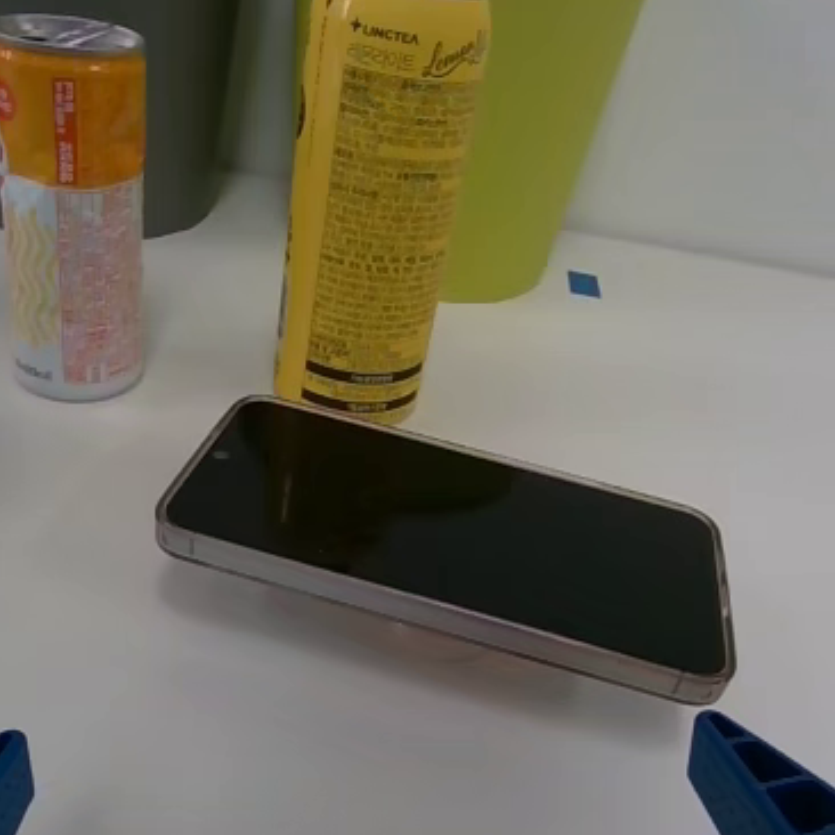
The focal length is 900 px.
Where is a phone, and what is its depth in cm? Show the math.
Position in the image: (594, 580)
Opposite edges: (189, 463), (728, 617)
Span in the image = sqrt((728 - 189)^2 + (617 - 463)^2) = 561 px
Actual span ≈ 16.2 cm
Distance = focal length * actual span / span in the image = 900 * 16.2 / 561 = 26.0 cm
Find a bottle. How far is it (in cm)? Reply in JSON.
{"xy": [398, 46], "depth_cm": 28.4}
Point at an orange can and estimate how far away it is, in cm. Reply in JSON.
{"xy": [67, 117], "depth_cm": 29.4}
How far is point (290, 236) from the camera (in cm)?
34.2
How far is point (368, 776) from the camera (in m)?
0.23
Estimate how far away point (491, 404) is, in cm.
41.1
